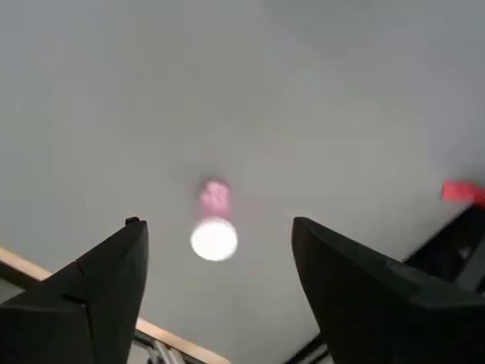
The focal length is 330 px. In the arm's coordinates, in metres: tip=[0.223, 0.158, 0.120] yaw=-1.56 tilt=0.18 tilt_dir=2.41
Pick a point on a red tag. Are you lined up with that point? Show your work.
Red tag: pixel (472, 194)
Spot straight below the gripper: (237, 118)
Error right in the image ≈ 0.161 m
Error up in the image ≈ -0.046 m
Image right, in the arm's axes = (cos(yaw), sin(yaw)) = (cos(-1.56), sin(-1.56)) = (0.011, -1.000)
Image up, in the arm's axes = (-sin(yaw), cos(yaw)) = (1.000, 0.011)
Move = error right × image right + error up × image up = 0.161 × (0.011, -1.000) + (-0.046) × (1.000, 0.011) = (-0.044, -0.162) m
Goal = tip + move = (0.223, 0.158) + (-0.044, -0.162) = (0.179, -0.004) m
Distance to move = √((-0.044)² + (-0.162)²) = 0.168 m
Lined up (within 0.02 m)? 0.168 ≥ 0.02, so no
